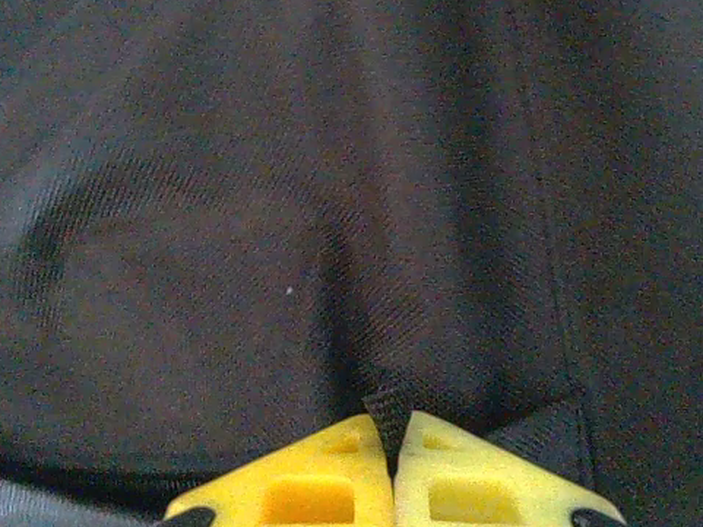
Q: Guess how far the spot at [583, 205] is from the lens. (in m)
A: 0.125 metres
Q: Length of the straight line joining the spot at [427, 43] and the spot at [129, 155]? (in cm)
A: 8.7 centimetres
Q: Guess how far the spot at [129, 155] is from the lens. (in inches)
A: 6.3 inches
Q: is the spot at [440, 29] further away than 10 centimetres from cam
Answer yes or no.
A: Yes
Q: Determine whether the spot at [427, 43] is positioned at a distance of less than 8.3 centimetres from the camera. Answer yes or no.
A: No
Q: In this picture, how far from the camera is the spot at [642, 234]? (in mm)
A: 121 millimetres
